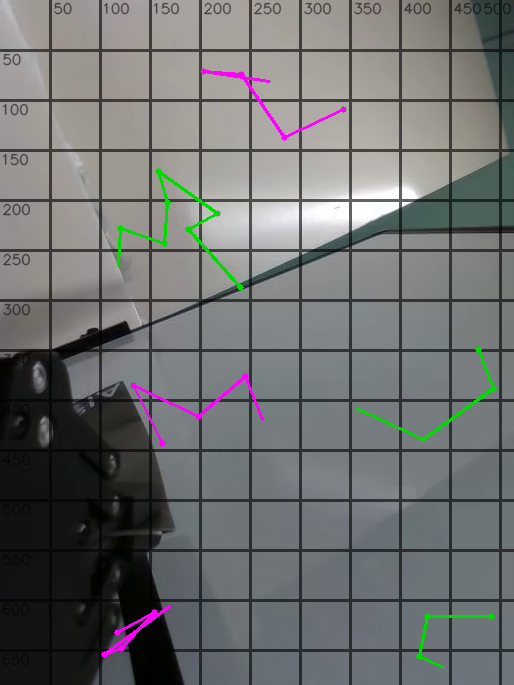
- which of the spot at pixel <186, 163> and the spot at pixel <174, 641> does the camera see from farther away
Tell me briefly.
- It would be the spot at pixel <186, 163>.
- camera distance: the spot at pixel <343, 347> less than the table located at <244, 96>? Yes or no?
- yes
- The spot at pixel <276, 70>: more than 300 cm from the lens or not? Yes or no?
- no
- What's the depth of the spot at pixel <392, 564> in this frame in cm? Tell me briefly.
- It's about 23.4 cm away.
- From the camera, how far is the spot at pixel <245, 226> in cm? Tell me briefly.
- Depth: 133.2 cm.
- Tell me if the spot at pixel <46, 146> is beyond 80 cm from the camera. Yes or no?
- yes
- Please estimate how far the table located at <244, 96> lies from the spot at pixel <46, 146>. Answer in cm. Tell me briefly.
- Close to 46.1 cm.
